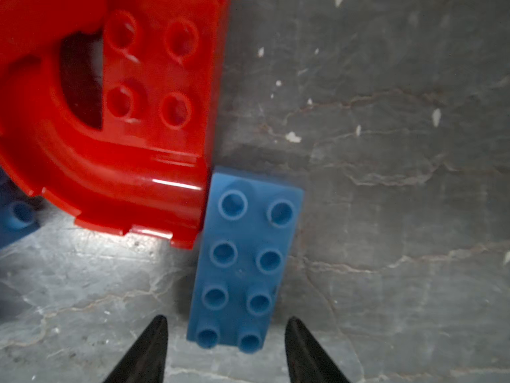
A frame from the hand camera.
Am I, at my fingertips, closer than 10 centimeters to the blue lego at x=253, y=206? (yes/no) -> yes
